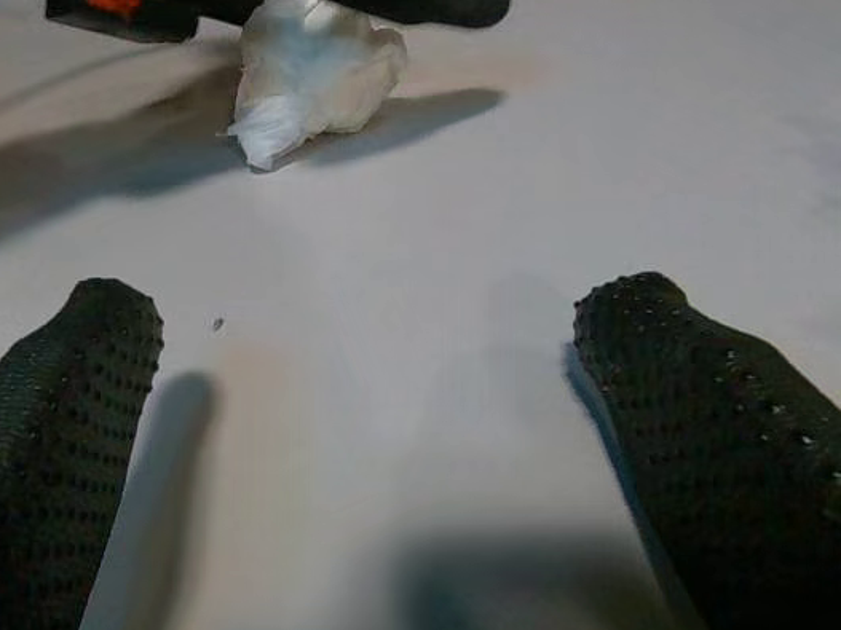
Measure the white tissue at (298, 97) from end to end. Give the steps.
Actual span ≈ 4.7 cm
Opposite edges: (263, 169), (344, 8)
Apparent span = √((344 − 263)² + (169 − 8)²) = 180 px
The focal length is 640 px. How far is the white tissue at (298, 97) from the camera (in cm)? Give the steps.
Distance from the camera = focal length × actual span ÷ apparent span = 640 × 4.7 ÷ 180 = 16.7 cm
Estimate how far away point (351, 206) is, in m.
0.152
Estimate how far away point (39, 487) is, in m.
0.063
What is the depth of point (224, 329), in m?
0.126
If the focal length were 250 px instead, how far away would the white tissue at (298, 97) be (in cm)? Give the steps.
Distance from the camera = focal length × actual span ÷ apparent span = 250 × 4.7 ÷ 180 = 6.5 cm
